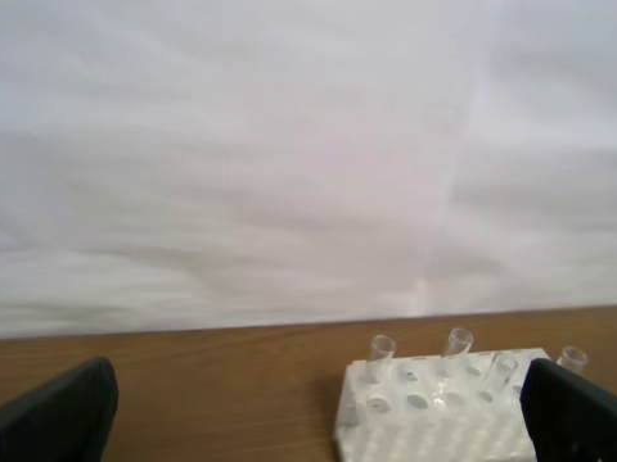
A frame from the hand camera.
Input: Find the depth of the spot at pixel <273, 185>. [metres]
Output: Around 0.395 metres.
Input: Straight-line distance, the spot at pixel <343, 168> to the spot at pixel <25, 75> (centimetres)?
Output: The distance is about 26.8 centimetres.
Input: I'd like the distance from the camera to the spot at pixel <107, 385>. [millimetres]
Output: Estimated at 96 millimetres.
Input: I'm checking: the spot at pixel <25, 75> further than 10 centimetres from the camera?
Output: yep
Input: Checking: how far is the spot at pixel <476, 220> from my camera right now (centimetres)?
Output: Maybe 45.3 centimetres.
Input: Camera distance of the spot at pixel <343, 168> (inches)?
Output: 15.7 inches or so.
